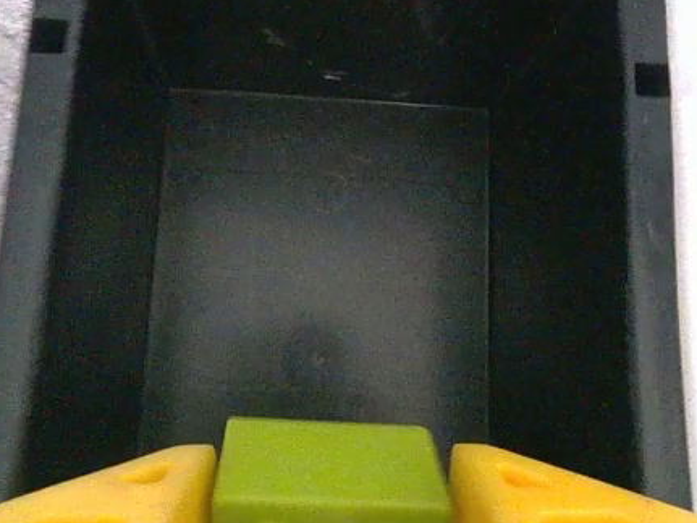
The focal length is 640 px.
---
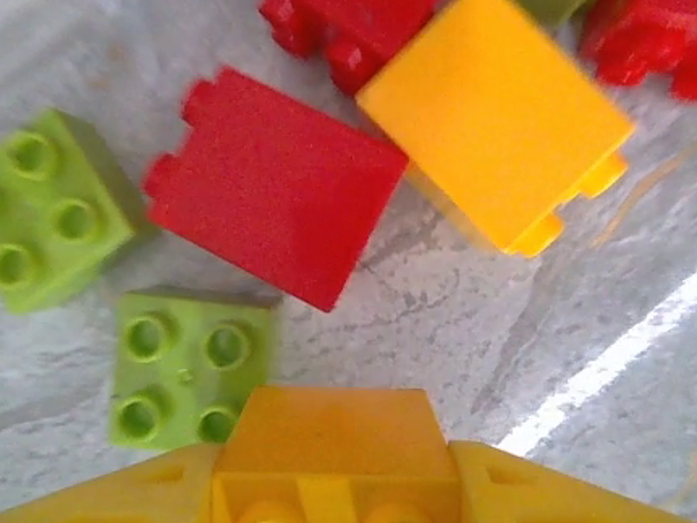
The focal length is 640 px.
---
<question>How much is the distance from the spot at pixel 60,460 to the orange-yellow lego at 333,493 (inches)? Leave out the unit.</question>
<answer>3.9</answer>
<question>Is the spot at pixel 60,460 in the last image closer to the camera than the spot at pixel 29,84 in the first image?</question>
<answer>No</answer>
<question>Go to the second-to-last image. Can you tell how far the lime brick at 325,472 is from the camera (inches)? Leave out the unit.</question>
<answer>3.3</answer>
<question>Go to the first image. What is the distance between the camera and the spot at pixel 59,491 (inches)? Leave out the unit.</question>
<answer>2.9</answer>
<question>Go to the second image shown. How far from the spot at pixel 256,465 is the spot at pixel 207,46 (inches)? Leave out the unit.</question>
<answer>4.0</answer>
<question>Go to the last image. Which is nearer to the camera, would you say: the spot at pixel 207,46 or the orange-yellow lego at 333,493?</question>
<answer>orange-yellow lego at 333,493</answer>
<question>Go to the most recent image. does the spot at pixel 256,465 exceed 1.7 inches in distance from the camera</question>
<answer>Yes</answer>
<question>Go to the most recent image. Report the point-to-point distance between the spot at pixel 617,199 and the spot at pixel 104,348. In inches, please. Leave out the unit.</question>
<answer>4.8</answer>
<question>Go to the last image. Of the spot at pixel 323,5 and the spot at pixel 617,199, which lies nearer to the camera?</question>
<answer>spot at pixel 323,5</answer>
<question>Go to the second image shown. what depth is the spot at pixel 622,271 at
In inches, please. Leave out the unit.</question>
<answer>5.6</answer>
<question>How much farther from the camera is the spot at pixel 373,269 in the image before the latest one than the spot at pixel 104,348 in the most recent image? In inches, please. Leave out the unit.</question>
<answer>1.6</answer>
